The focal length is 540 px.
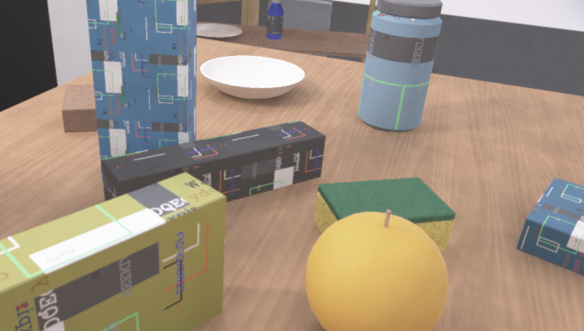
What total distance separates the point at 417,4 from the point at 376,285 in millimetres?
368

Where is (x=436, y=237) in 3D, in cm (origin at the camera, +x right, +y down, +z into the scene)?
(10.8, 5.4, 40.4)

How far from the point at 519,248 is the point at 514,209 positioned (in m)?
0.067

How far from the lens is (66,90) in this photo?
58.5cm

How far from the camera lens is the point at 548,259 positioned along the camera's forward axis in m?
0.415

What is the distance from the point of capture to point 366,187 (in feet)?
1.388

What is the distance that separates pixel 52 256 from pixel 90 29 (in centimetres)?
22.7

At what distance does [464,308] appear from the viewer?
0.359 m

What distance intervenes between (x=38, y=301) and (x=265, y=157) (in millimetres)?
254

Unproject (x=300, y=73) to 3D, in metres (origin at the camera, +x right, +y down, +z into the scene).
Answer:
(0.011, -0.121, 0.708)

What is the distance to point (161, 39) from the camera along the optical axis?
0.411 metres

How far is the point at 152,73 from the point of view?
0.423 metres

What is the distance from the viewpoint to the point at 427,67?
1.937 ft

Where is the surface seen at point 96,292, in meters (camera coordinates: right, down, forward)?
(-0.093, 0.060, 0.250)

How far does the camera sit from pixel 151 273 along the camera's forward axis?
273 millimetres

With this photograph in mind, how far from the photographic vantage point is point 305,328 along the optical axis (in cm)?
32.9
